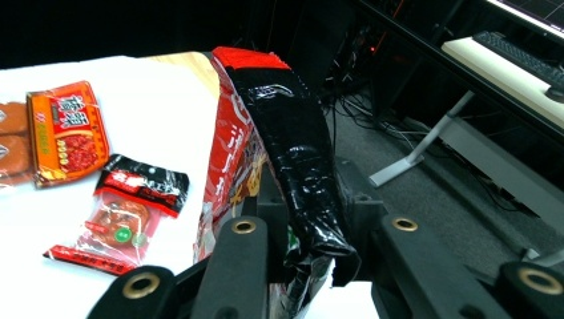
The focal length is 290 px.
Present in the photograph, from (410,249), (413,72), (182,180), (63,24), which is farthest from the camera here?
(413,72)

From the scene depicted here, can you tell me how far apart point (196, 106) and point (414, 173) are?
1.497 meters

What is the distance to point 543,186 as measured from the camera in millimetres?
1321

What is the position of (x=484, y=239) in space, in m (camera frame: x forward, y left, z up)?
(1.499, -1.062, -0.420)

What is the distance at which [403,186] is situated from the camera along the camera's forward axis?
5.215ft

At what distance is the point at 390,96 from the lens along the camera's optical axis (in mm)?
1608

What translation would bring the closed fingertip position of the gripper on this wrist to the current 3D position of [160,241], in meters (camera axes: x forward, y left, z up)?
(0.248, 0.160, -0.096)

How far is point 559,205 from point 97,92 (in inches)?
70.30

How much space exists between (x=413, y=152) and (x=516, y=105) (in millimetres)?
858

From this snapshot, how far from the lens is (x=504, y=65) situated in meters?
1.023

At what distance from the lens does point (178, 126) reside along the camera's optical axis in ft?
1.629

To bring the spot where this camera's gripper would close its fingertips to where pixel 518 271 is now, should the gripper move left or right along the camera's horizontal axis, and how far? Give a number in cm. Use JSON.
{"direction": "right", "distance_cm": 3.7}

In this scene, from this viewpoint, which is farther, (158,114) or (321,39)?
(321,39)

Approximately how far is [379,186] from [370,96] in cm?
84.8

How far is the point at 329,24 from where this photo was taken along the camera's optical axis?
1.460 m

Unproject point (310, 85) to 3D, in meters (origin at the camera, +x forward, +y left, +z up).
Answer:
(1.711, -0.172, 0.438)

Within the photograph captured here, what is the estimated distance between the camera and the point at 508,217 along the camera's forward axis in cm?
168.1

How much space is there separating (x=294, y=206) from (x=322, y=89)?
174.9cm

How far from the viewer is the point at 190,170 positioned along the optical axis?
17.54 inches

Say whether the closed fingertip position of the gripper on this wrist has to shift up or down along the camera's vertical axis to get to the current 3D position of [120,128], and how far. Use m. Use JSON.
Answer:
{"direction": "up", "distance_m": 0.057}

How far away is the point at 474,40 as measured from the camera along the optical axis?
112.0 cm

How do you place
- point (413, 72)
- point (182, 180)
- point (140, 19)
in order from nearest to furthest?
point (182, 180) < point (140, 19) < point (413, 72)

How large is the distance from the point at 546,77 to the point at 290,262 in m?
1.380

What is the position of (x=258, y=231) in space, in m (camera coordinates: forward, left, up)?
(0.068, 0.005, -0.017)

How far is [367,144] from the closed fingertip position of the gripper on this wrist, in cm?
172.4

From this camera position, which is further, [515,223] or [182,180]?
[515,223]

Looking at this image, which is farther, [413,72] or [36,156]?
[413,72]
